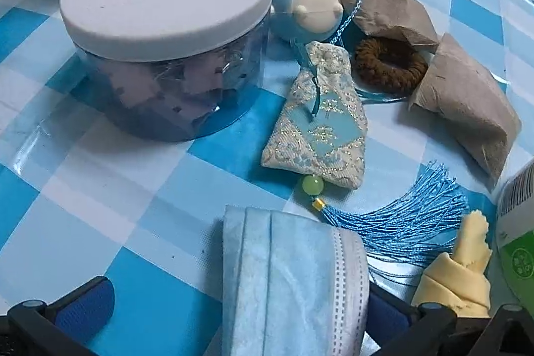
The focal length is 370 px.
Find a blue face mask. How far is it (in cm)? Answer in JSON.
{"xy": [295, 281], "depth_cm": 12.9}
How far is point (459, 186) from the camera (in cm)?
17.4
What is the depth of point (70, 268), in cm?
15.3
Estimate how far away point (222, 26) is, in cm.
12.6
